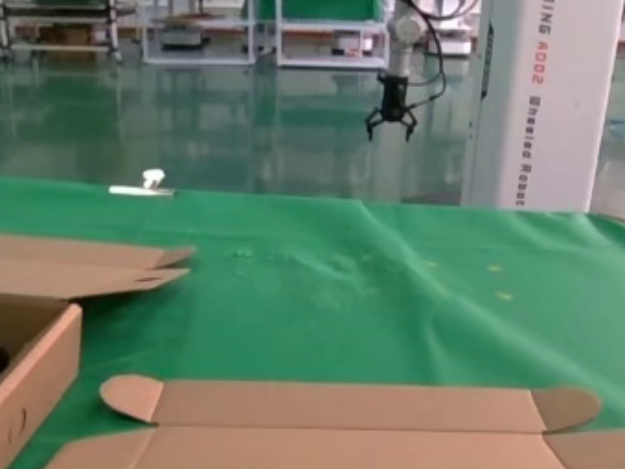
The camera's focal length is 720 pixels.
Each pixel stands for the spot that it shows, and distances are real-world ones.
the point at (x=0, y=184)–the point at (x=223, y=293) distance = 375 mm.
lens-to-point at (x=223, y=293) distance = 596 mm.
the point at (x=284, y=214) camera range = 770 mm.
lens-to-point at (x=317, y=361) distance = 499 mm.
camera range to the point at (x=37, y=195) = 793 mm.
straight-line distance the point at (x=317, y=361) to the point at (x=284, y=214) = 294 mm.
